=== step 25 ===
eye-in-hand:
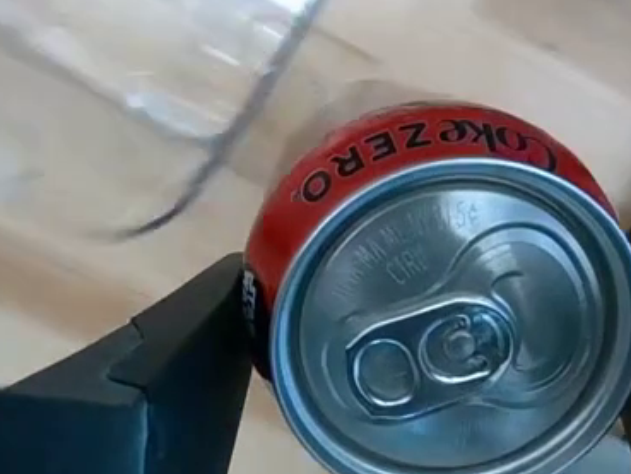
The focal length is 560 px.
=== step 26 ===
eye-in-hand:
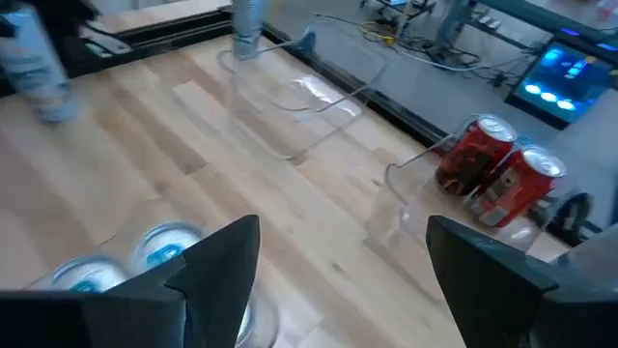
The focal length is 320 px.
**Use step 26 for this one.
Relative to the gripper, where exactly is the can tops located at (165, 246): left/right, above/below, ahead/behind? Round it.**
12cm to the left, then 7cm down, then 10cm forward

